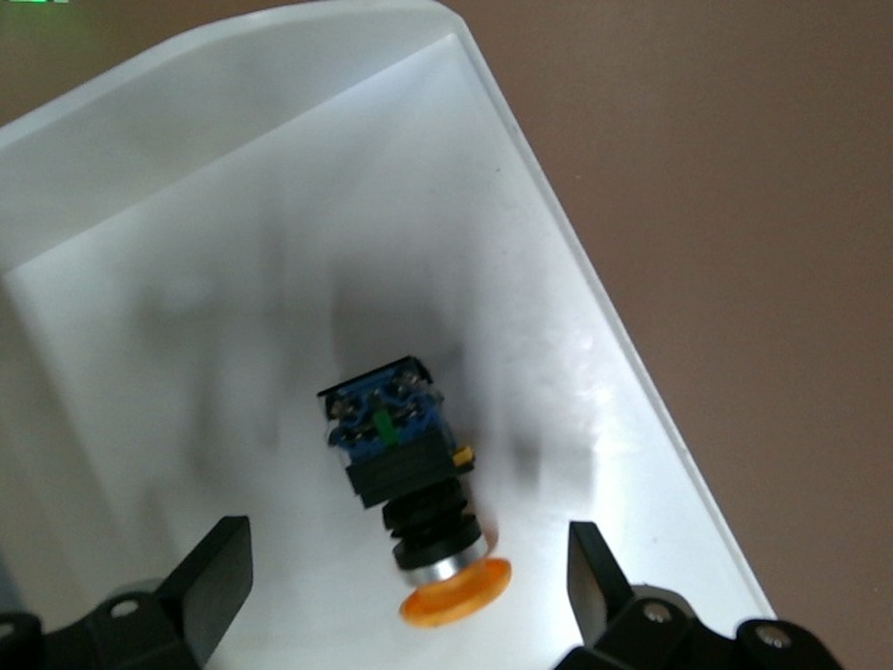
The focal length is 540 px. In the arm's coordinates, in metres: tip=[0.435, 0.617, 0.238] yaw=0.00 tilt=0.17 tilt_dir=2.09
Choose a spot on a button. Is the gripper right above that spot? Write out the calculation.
Button: pixel (409, 480)
Where the gripper would land: (416, 528)
Offset right in the image ~ -0.002 m
Offset up in the image ~ 0.016 m
Image right, in the arm's axes = (cos(yaw), sin(yaw)) = (cos(0.00), sin(0.00)) = (1.000, 0.000)
Image up, in the arm's axes = (-sin(yaw), cos(yaw)) = (0.000, 1.000)
Move = offset right * image right + offset up * image up = -0.002 * (1.000, 0.000) + 0.016 * (0.000, 1.000) = (-0.002, 0.016) m
Goal = tip + move = (0.435, 0.617) + (-0.002, 0.016) = (0.433, 0.633) m
Length of the move = sqrt((-0.002)**2 + 0.016**2) = 0.016 m
Lined up (within 0.02 m)? 0.016 < 0.02, so yes
